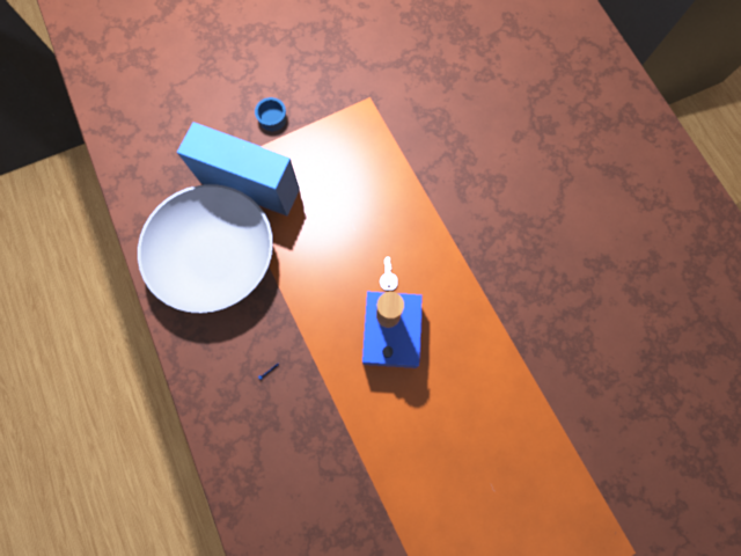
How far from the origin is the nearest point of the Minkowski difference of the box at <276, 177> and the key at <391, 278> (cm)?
13
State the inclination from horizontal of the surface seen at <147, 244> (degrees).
65
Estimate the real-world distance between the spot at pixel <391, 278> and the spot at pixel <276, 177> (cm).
18
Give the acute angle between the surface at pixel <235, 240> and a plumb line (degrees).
89
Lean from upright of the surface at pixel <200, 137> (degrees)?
90
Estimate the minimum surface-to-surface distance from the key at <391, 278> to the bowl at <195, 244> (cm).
13
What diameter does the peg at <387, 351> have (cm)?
1
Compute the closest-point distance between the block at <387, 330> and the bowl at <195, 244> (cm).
12
